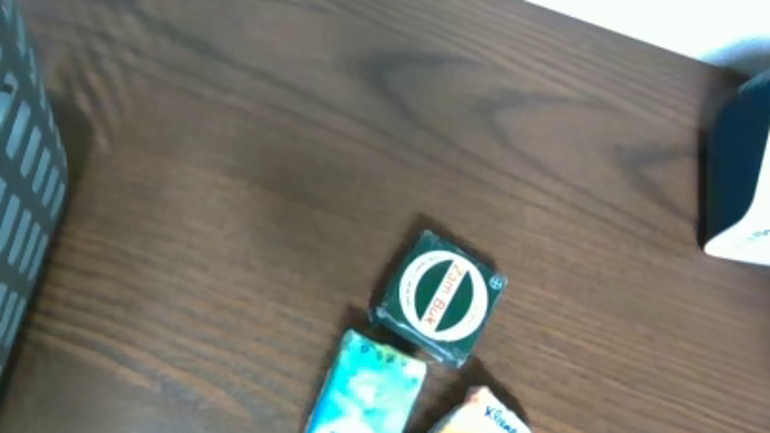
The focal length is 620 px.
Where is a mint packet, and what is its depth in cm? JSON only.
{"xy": [375, 378], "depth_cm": 35.5}
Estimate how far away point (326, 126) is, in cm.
42.5
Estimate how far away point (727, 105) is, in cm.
43.1
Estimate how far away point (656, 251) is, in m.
0.429
